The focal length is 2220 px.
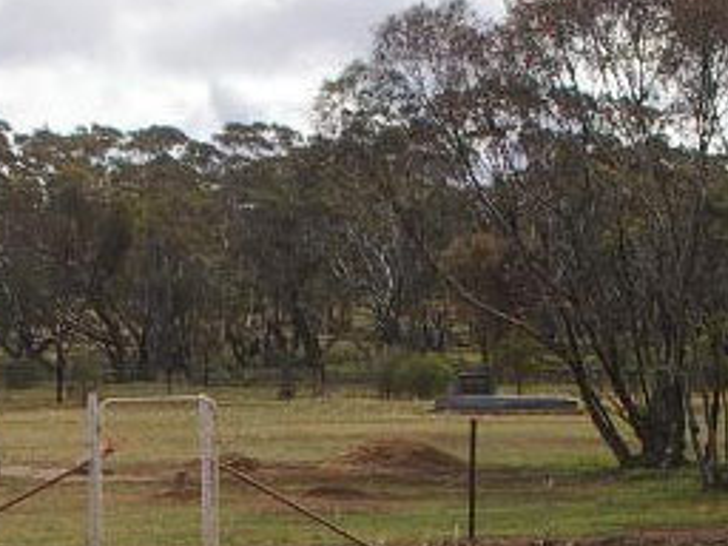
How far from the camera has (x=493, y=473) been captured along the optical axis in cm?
3047

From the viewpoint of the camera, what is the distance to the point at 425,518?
72.0ft

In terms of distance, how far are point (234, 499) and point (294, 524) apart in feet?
12.0

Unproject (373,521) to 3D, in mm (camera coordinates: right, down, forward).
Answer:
(93, 2428, 21670)

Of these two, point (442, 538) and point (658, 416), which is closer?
point (442, 538)

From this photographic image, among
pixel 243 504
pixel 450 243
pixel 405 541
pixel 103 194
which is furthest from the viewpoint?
pixel 103 194

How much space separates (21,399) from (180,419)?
46.4 ft

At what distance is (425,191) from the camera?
35944 mm

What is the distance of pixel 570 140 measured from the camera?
106ft

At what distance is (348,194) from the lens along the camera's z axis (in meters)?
40.0

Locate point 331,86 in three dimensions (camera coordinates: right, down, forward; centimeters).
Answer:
(-50, -284, 3389)

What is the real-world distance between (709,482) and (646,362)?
5.08 metres

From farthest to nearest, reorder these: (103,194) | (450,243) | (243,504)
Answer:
(103,194)
(450,243)
(243,504)

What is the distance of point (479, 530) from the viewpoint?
67.5 feet

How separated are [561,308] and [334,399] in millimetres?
26973

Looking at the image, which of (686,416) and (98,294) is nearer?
(686,416)

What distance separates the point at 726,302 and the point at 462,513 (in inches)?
532

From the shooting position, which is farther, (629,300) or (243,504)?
(629,300)

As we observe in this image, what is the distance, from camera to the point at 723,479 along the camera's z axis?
1096 inches

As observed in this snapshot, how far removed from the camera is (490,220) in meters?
34.2

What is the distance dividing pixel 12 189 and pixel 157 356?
7822 mm

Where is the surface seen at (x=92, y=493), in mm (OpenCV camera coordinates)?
(-2004, 1627, 16274)

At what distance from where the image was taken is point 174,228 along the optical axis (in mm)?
76445
